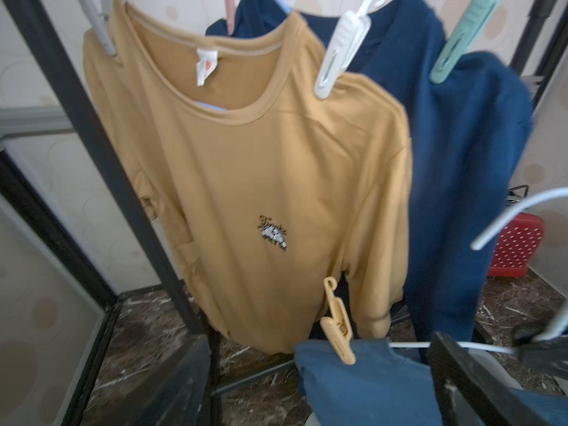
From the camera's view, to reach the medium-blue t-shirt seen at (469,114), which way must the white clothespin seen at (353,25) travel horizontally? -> right
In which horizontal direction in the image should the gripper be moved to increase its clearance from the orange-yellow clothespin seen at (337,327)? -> left
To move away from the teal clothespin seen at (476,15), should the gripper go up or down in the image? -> down
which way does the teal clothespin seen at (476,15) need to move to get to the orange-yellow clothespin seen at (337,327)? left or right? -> left
